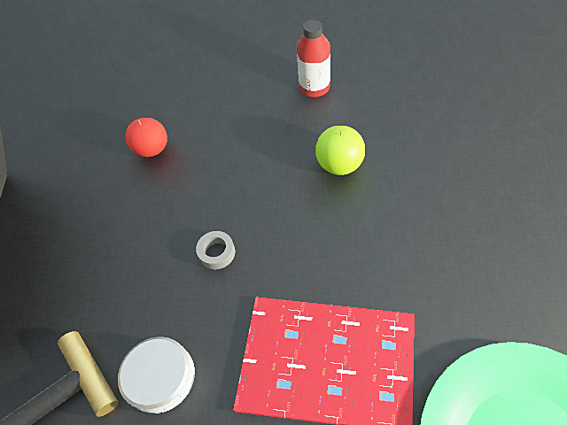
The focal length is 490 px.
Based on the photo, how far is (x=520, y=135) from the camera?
0.78m

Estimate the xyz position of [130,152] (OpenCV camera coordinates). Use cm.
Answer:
(-25.0, -9.8, 82.4)

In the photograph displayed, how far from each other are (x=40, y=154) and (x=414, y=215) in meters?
0.61

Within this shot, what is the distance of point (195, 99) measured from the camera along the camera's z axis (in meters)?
0.88

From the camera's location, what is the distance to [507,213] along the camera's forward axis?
70.8 cm

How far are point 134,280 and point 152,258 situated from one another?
4.0 cm

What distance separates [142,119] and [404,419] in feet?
1.89

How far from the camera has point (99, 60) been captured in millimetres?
950

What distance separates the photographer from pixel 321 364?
0.61 metres

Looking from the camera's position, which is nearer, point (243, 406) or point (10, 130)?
point (243, 406)

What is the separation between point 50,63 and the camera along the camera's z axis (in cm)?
95.4

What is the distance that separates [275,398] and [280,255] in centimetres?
19.8

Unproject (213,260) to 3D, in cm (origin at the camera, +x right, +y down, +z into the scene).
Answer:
(-9.5, 6.7, 68.5)

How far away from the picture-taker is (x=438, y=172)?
757 mm

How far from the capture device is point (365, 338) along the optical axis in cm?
61.8

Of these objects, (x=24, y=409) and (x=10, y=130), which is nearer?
(x=24, y=409)

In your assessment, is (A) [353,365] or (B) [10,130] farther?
(B) [10,130]
